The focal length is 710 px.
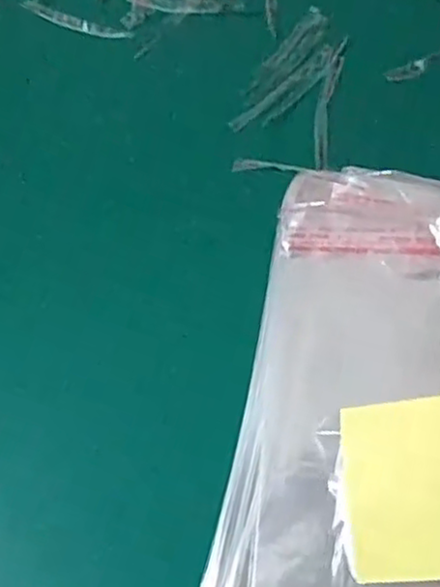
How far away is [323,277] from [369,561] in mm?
112

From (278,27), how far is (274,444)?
8.44 inches

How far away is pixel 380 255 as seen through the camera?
30.0 cm

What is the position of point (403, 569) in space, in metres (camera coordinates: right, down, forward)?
(0.063, 0.094, 0.248)

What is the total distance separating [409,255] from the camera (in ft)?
0.973

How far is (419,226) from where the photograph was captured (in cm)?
29.7

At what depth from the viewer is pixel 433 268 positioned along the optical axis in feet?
0.959

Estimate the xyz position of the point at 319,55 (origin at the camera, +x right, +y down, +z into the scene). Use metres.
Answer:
(0.051, -0.122, 0.352)

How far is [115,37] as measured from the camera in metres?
0.379

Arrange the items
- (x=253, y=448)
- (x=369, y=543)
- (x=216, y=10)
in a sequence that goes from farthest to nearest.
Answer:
(x=216, y=10) → (x=253, y=448) → (x=369, y=543)

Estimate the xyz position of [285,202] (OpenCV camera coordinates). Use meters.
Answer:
(0.030, -0.041, 0.316)

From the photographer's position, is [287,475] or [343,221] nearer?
[287,475]

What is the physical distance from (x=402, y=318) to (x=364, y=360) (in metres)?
0.024

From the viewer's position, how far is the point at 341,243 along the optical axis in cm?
30.5

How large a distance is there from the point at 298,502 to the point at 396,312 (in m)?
0.084

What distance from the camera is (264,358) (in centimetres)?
29.9

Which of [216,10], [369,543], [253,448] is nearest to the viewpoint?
[369,543]

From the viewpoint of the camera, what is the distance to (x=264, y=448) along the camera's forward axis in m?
0.283

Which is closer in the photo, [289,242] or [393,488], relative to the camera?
[393,488]

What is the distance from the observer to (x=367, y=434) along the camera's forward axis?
26.3 centimetres

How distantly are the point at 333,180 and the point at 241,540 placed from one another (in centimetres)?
15.3

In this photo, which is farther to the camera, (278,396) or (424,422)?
(278,396)
